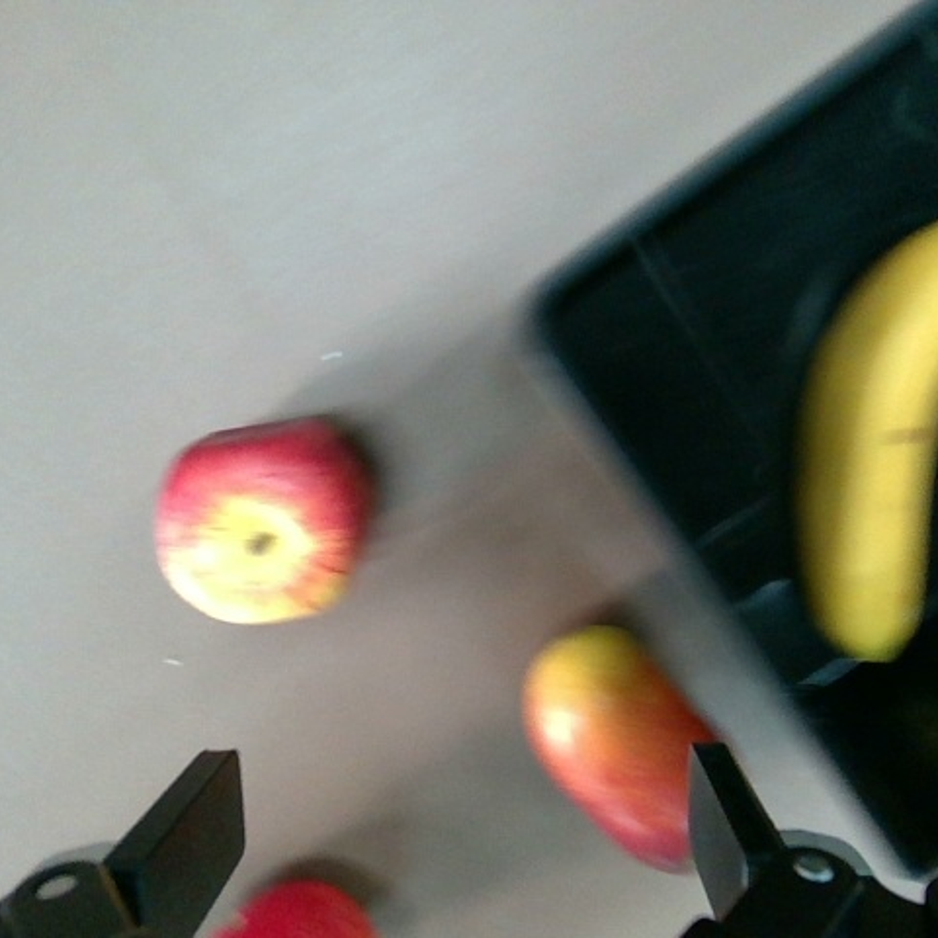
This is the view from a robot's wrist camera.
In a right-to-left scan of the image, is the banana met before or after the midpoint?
Before
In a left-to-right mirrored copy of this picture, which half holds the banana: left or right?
Left
